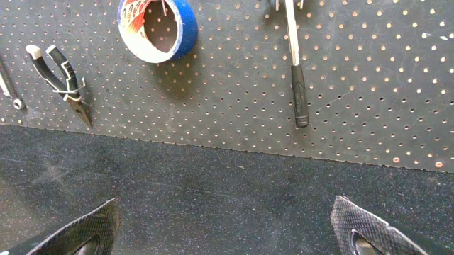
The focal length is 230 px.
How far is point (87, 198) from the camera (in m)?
0.318
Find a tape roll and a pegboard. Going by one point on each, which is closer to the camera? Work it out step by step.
Tape roll: pixel (150, 53), depth ≈ 33.0 cm
Pegboard: pixel (208, 99), depth ≈ 37.1 cm
Comparison: 33.0 < 37.1
Closer to the camera: tape roll
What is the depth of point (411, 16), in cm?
26.3
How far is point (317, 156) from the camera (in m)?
0.365
